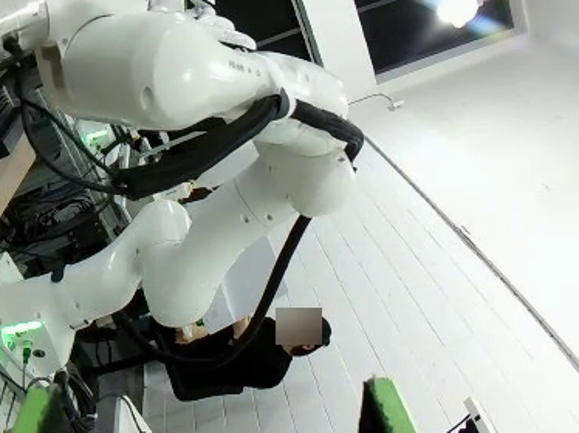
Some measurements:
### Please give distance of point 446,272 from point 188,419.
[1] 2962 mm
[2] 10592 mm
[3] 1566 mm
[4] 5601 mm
3

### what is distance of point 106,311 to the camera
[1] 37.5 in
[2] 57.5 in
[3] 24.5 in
1

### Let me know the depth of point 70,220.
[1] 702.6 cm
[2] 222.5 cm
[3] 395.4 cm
2

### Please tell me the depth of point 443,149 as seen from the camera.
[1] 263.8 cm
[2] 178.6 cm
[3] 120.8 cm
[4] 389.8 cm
4

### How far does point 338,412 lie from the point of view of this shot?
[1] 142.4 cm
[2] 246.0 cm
2

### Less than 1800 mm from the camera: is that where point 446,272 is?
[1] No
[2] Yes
1

